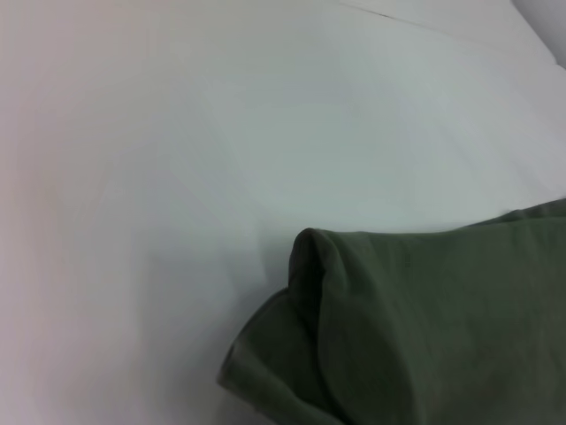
If I'm looking through this camera, how far away is the shirt at <406, 328>? Measure in cm. About 28.7 cm.
So how far away from us is pixel <413, 98> in this picture? Measure in cm. About 47.6 cm.
What's the depth of pixel <144, 209> in this frame? Measure in cm. About 24.7 cm.
